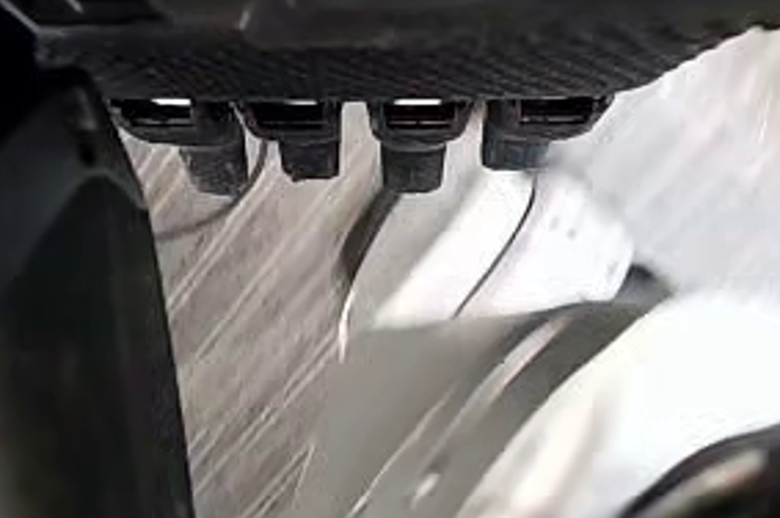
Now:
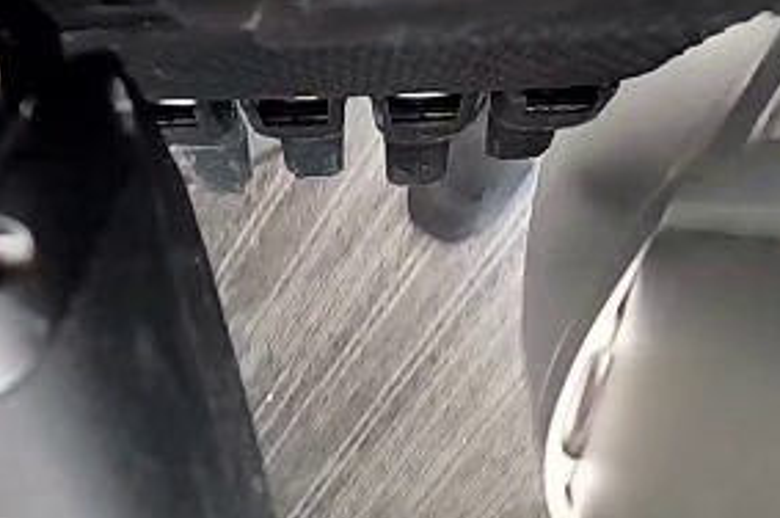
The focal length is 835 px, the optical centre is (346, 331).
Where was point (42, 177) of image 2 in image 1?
on the gripper
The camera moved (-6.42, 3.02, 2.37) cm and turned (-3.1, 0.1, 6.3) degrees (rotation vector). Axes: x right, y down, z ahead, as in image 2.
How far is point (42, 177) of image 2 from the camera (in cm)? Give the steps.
In image 1: it moves with the camera, so can't triangulate
Depth by eye ≈ 4.8 cm
